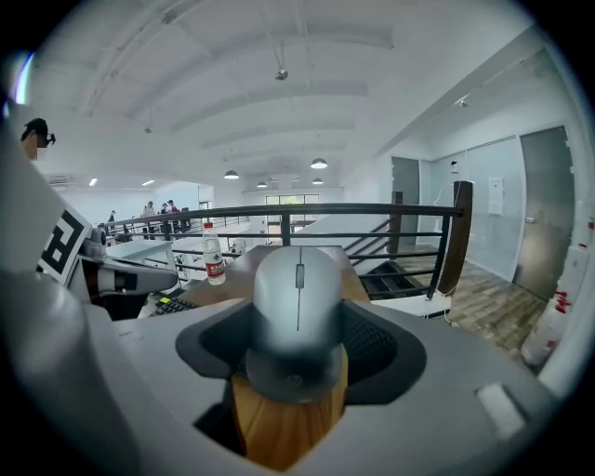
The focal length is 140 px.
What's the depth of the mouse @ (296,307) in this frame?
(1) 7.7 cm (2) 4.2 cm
(1) 7.7 cm

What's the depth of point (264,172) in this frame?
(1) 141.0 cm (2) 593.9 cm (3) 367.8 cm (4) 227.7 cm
(2) 593.9 cm

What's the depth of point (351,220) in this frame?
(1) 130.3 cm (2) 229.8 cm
(2) 229.8 cm

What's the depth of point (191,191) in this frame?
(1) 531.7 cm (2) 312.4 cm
(1) 531.7 cm

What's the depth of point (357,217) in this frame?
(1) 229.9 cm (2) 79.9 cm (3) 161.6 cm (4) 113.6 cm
(1) 229.9 cm

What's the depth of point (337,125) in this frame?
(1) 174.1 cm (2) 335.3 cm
(2) 335.3 cm

